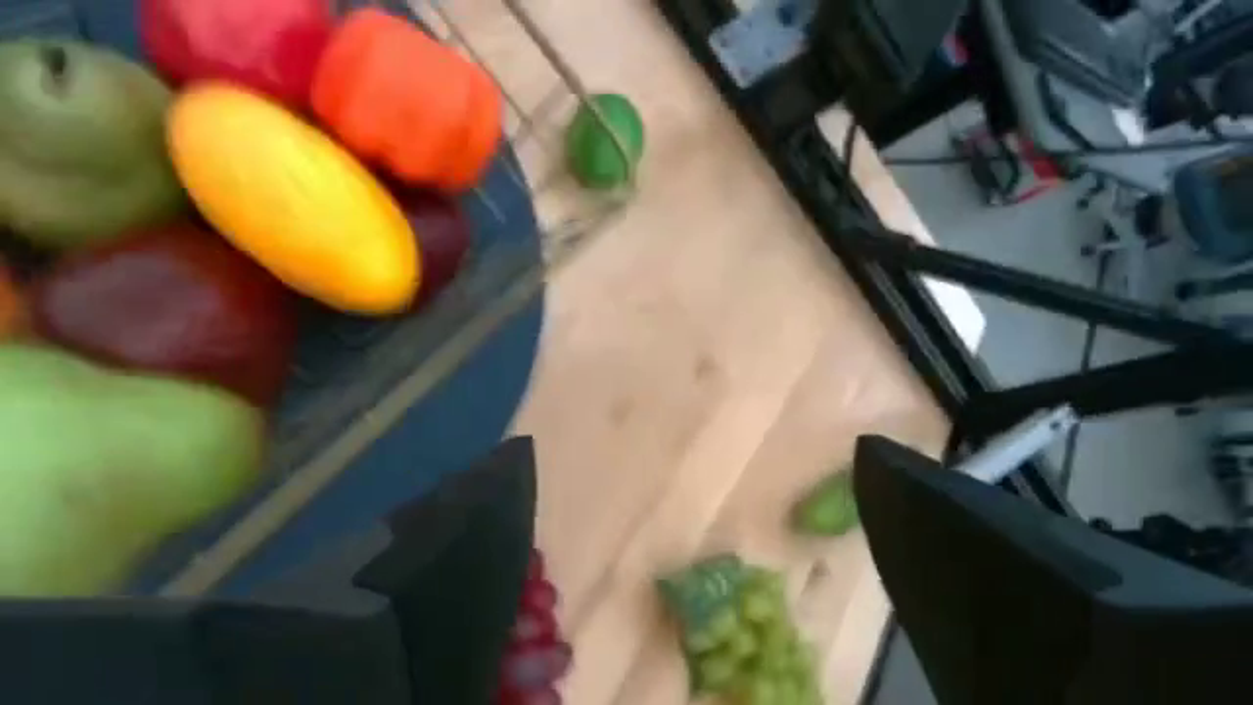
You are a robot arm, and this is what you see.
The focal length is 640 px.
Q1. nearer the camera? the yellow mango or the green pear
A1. The green pear

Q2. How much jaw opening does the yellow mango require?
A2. 5.0 centimeters

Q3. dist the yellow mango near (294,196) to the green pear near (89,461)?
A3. 10.1 centimeters

